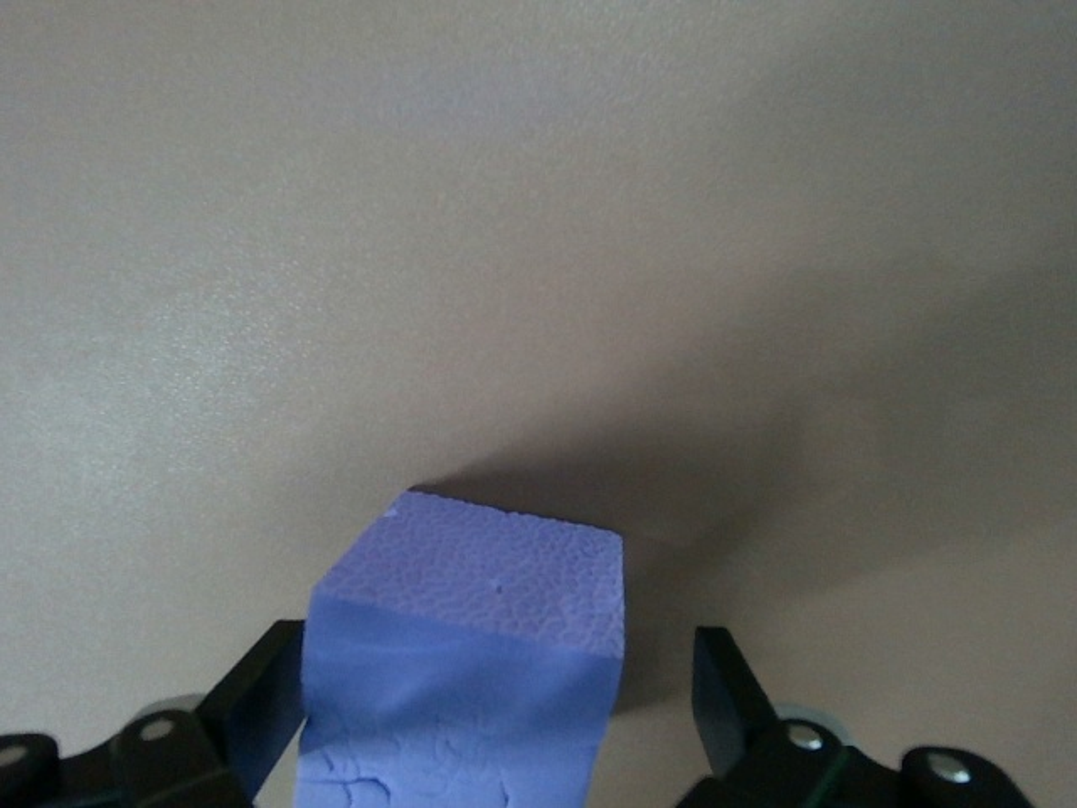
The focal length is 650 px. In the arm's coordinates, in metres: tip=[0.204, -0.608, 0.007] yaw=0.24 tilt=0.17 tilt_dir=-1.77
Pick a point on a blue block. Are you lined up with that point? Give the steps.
Blue block: at (465, 640)
Spot straight below the gripper: (502, 657)
Gap right in the picture ≈ -0.001 m
Gap up in the picture ≈ 0.030 m
Picture right, in the arm's axes = (cos(yaw), sin(yaw)) = (cos(0.24), sin(0.24)) = (0.971, 0.238)
Picture up, in the arm's axes = (-sin(yaw), cos(yaw)) = (-0.238, 0.971)
Move = gap right × picture right + gap up × picture up = -0.001 × (0.971, 0.238) + 0.030 × (-0.238, 0.971) = (-0.008, 0.029) m
Goal = tip + move = (0.204, -0.608) + (-0.008, 0.029) = (0.196, -0.579) m
Distance to move = √((-0.008)² + 0.029²) = 0.030 m
Lined up (within 0.02 m)? 0.030 ≥ 0.02, so no
